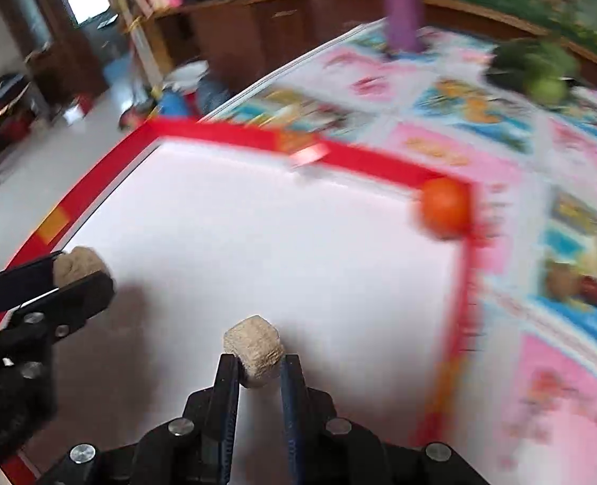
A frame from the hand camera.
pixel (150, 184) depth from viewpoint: 23.4 cm.
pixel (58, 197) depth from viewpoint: 163.6 cm.
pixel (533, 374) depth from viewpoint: 12.9 cm.
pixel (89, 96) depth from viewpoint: 271.0 cm.
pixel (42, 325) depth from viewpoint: 8.4 cm.
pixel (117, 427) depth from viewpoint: 12.3 cm.
